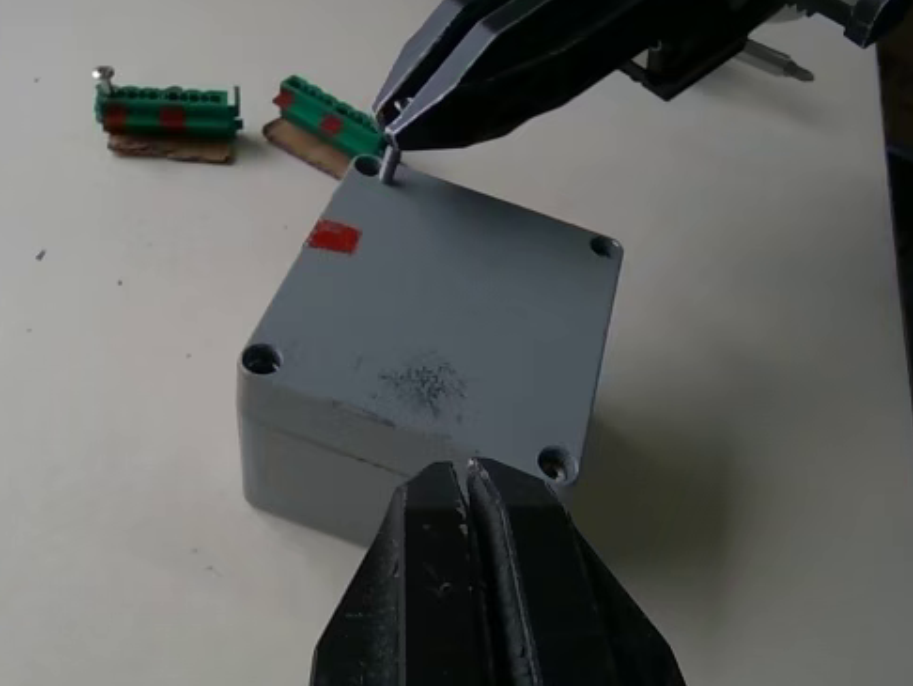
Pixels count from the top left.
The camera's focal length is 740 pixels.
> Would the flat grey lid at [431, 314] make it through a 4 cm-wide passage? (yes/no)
no
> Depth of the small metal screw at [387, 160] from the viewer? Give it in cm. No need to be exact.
Close to 18 cm.
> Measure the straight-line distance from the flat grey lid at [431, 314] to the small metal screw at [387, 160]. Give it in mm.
It comes to 44 mm.
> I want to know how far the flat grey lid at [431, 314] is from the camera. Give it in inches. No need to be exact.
6 in or so.
